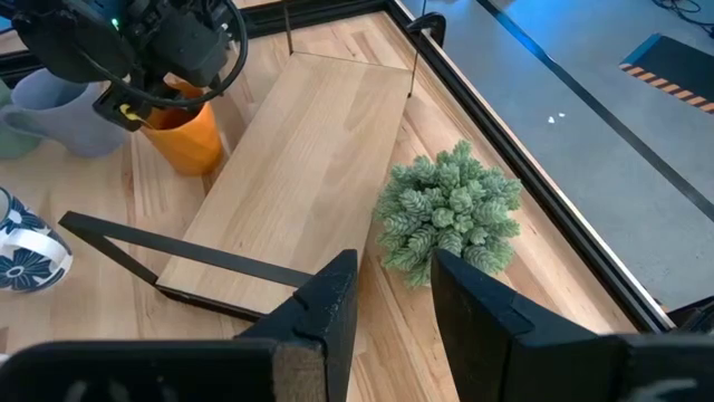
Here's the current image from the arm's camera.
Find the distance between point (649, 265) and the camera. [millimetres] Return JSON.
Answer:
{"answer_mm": 1342}
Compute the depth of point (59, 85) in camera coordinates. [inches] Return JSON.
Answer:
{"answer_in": 19}
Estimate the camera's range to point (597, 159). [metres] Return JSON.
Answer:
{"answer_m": 1.62}
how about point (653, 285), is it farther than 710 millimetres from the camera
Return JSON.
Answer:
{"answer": true}
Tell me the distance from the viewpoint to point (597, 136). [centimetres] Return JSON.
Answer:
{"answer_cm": 170}
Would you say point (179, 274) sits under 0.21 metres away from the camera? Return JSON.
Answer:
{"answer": false}
